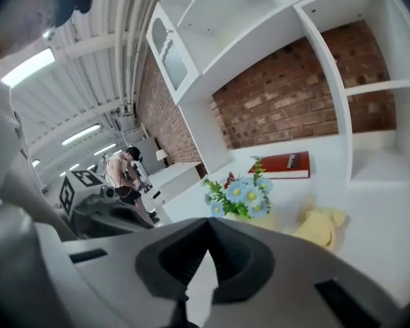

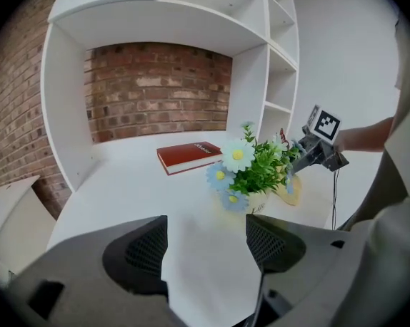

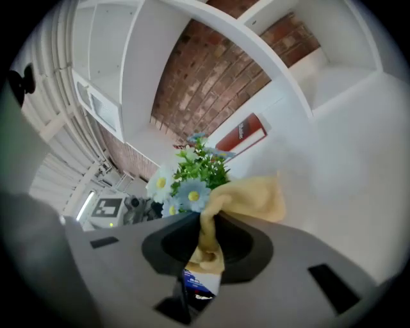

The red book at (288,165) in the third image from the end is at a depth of 0.390 m.
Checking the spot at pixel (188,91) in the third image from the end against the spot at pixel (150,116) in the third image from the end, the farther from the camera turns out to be the spot at pixel (150,116) in the third image from the end.
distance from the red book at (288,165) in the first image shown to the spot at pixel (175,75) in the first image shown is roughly 0.736 m
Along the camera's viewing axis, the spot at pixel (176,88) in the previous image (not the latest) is 0.478 m out.
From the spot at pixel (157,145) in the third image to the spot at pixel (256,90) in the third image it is 0.693 m.
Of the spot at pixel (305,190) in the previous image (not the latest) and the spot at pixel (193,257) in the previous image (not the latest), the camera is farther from the spot at pixel (305,190) in the previous image (not the latest).
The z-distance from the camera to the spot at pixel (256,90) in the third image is 0.377 m.
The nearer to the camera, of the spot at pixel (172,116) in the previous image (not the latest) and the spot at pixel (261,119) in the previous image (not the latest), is the spot at pixel (261,119) in the previous image (not the latest).
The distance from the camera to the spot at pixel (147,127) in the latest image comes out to 0.643 m.
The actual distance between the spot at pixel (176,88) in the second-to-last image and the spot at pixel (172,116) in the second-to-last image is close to 0.146 m.
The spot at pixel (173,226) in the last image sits 0.065 m from the camera.
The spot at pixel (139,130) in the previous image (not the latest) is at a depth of 0.495 m.
